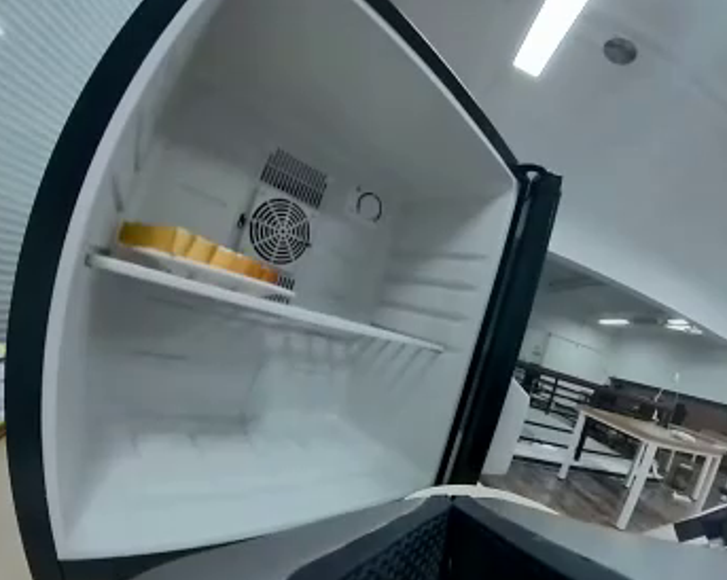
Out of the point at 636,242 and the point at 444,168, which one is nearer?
the point at 444,168

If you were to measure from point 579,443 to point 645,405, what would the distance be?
1.12 meters

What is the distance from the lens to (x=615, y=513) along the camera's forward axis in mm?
1649

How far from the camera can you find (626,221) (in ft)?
8.30

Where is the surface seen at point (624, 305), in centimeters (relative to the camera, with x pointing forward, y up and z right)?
(356.0, -10.6, 361.1)

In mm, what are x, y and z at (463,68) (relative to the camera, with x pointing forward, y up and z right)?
(2483, 1953, 753)

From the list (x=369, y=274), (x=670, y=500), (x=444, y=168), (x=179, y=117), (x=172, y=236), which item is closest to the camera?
(x=172, y=236)

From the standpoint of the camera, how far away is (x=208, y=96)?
34.3 cm

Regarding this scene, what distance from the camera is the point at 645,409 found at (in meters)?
2.63

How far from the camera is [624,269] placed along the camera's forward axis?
261.9 centimetres

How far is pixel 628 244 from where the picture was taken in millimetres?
2577

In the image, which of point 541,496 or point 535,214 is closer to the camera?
point 535,214

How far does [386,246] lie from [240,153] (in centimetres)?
24.6

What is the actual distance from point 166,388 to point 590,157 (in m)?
3.40

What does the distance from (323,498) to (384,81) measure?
1.314 ft

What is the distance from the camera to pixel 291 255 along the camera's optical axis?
0.43 m

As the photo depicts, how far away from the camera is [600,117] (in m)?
2.25

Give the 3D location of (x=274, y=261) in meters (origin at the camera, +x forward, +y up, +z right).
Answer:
(0.414, 0.037, -0.112)

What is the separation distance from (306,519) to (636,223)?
12.083ft

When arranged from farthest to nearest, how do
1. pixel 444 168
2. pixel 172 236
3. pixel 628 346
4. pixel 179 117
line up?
pixel 628 346 → pixel 444 168 → pixel 179 117 → pixel 172 236

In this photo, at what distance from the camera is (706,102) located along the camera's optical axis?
164.1 cm

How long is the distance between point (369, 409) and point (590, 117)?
320.5 centimetres

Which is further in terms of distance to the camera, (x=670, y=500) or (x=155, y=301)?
(x=670, y=500)
